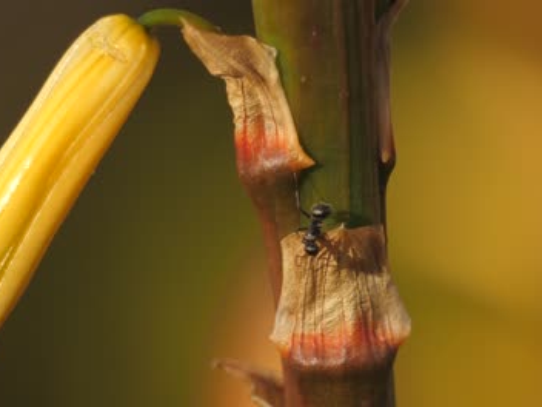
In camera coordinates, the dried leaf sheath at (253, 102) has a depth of 15.7 cm.
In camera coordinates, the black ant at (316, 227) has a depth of 15.5 cm.
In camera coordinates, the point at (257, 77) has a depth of 15.6 cm.
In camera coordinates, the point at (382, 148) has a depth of 16.1 cm.
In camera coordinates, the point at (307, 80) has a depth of 15.6 cm.
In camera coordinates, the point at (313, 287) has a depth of 15.7 cm.
